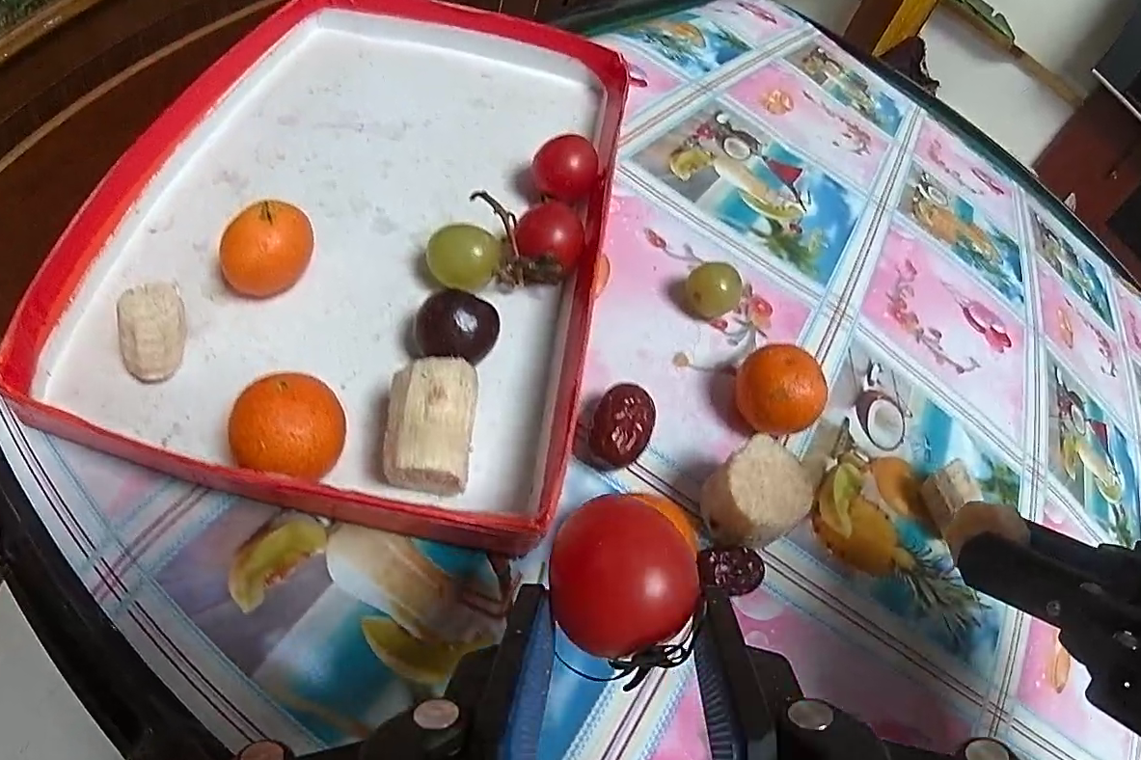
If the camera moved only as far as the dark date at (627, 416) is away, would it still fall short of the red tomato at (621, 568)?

no

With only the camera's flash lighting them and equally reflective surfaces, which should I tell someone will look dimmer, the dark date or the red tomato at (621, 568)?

the dark date

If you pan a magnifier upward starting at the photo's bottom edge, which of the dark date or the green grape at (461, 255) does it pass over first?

the dark date

